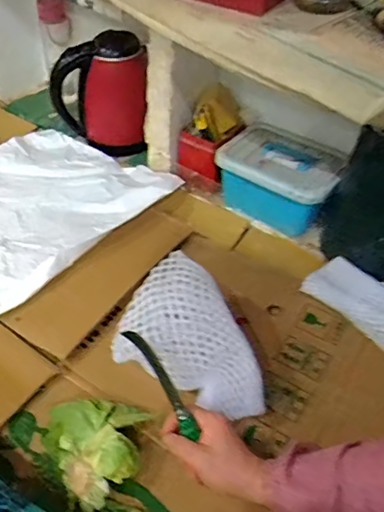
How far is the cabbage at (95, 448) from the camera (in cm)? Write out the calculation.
Endpoints: (93, 399), (93, 511)
Actual size ~ 13.2 cm
Size in pixels = 511 - 399 = 112 px
Focal length ~ 490 px
Distance = focal length * actual size / size in pixels = 490 * 13.2 / 112 = 57.8 cm
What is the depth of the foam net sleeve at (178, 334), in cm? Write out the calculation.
Endpoints: (116, 329), (265, 408)
Actual size ~ 20.7 cm
Size in pixels = sqrt((265 - 116)**2 + (408 - 329)**2) = 169 px
Distance = focal length * actual size / size in pixels = 490 * 20.7 / 169 = 60.0 cm
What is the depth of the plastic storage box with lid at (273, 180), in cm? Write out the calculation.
Endpoints: (219, 147), (326, 200)
Actual size ~ 20.6 cm
Size in pixels = sqrt((326 - 219)**2 + (200 - 147)**2) = 119 px
Distance = focal length * actual size / size in pixels = 490 * 20.6 / 119 = 84.8 cm
